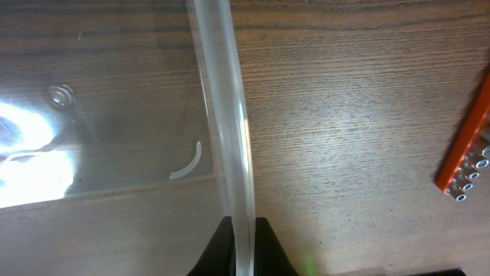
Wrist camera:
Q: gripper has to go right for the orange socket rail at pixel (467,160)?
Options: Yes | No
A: Yes
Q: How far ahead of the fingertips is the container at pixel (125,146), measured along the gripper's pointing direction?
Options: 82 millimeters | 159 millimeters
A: 82 millimeters
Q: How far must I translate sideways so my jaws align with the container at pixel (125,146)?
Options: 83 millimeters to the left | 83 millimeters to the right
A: 83 millimeters to the left
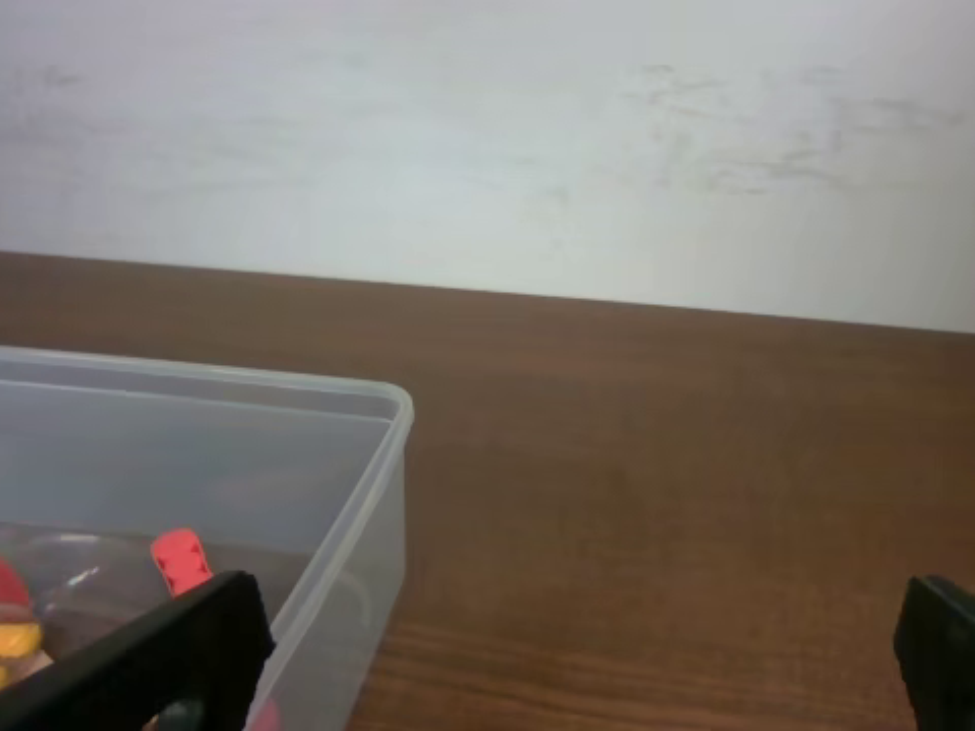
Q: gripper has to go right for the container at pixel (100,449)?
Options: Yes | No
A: No
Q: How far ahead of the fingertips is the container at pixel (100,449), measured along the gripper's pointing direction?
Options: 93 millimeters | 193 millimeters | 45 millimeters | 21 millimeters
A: 193 millimeters
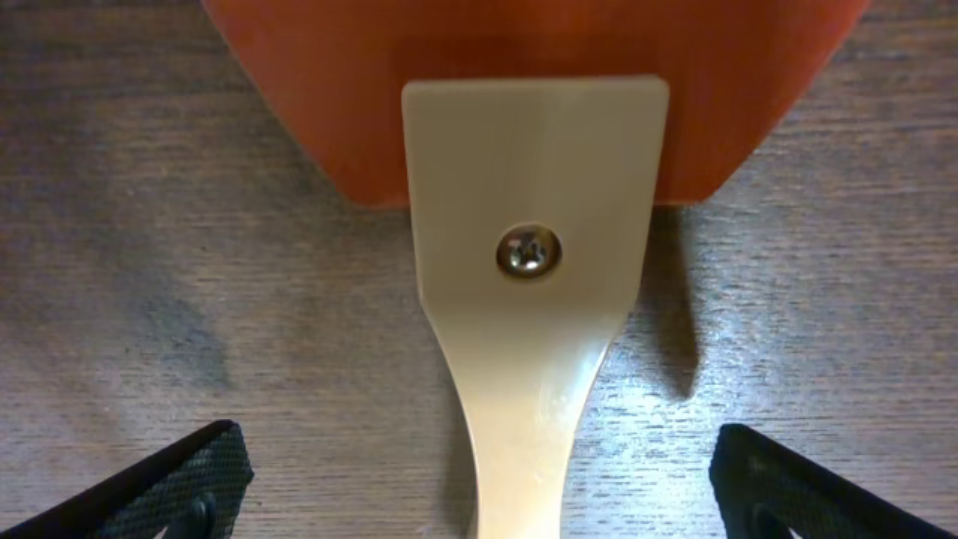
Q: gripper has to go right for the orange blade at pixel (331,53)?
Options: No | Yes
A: No
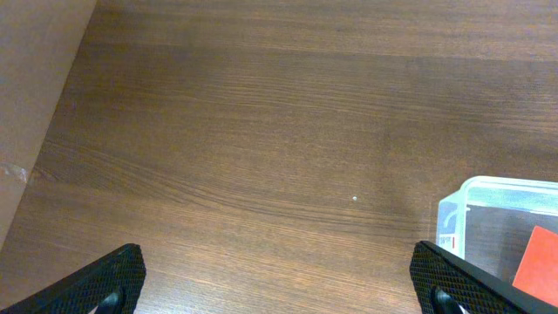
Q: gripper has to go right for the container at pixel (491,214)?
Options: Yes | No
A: Yes
